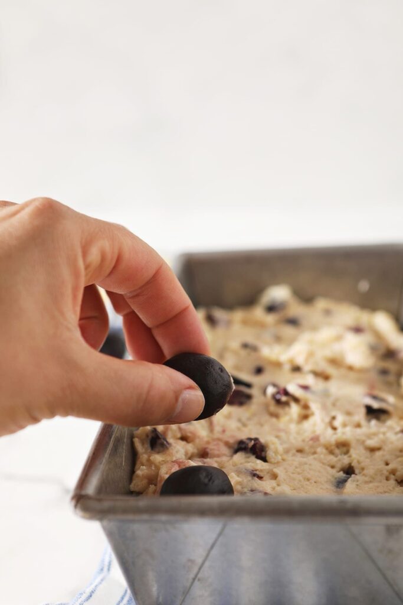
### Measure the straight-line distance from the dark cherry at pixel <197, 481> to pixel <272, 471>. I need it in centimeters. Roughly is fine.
Roughly 4 cm.

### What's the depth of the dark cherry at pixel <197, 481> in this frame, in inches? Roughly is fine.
Roughly 11 in.

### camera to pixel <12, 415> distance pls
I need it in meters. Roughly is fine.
Roughly 0.25 m.

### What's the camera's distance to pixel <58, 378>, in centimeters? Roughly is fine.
Roughly 25 cm.

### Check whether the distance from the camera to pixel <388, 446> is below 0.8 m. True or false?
True.

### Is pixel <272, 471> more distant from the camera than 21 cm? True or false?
True.

